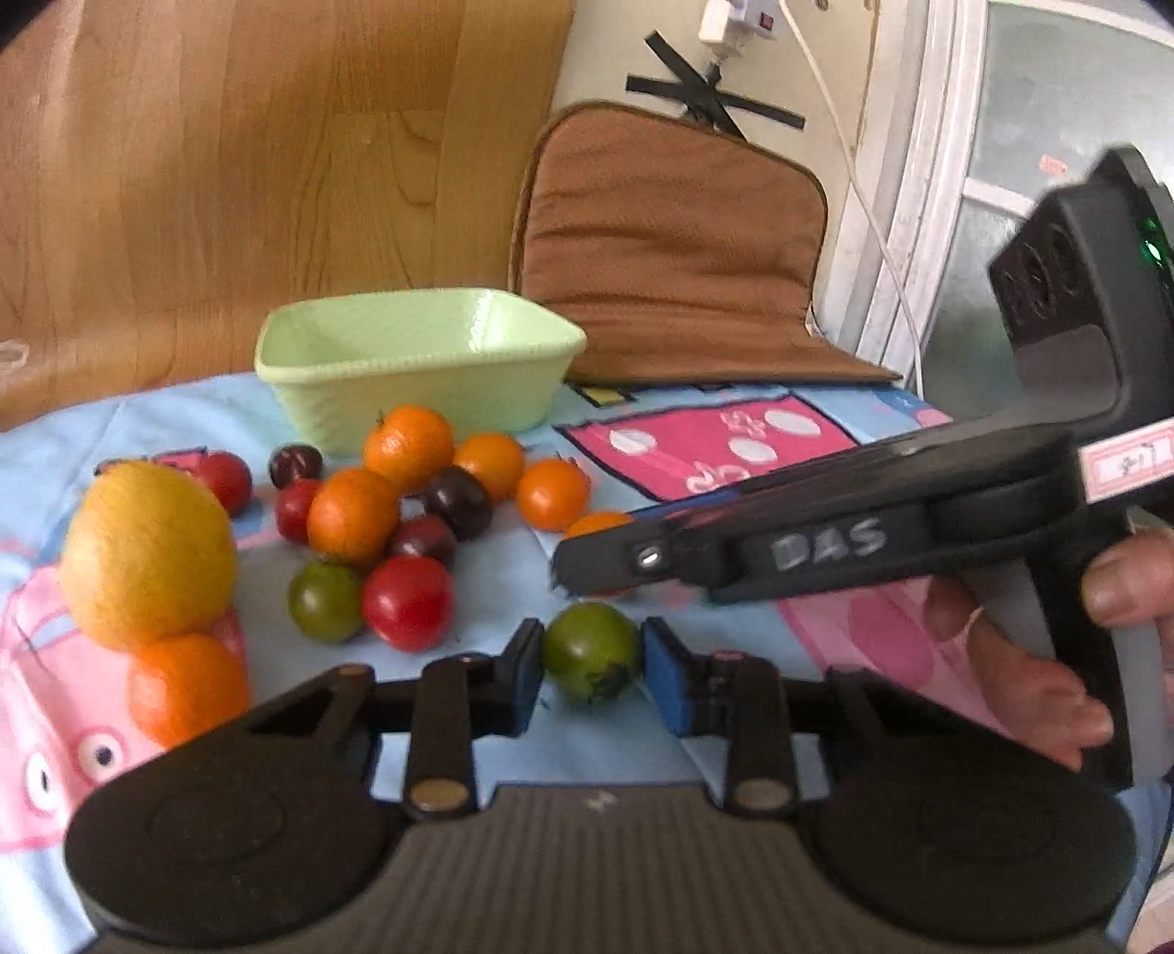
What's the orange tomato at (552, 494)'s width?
1.1 inches
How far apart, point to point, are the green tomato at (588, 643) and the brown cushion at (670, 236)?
18.0 inches
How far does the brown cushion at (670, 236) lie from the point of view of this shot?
18.9 inches
